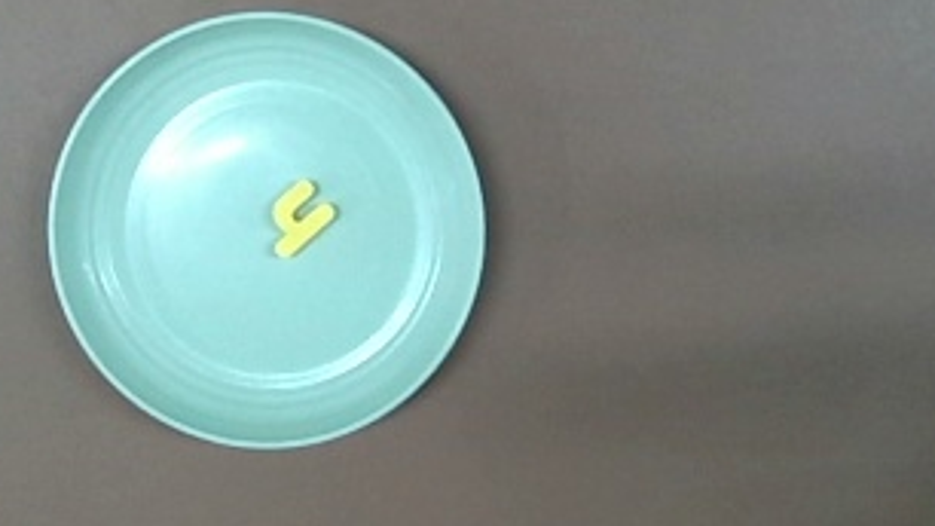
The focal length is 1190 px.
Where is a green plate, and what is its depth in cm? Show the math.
Location: (169, 279)
Edge pixels: (47, 230), (484, 230)
Span in pixels = 484 - 47 = 437 px
Real span ≈ 20.0 cm
Distance = focal length × real span / span in pixels = 1190 × 20.0 / 437 = 54.5 cm
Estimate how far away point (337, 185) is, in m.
0.555
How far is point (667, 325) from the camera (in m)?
0.565
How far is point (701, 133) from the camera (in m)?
0.558
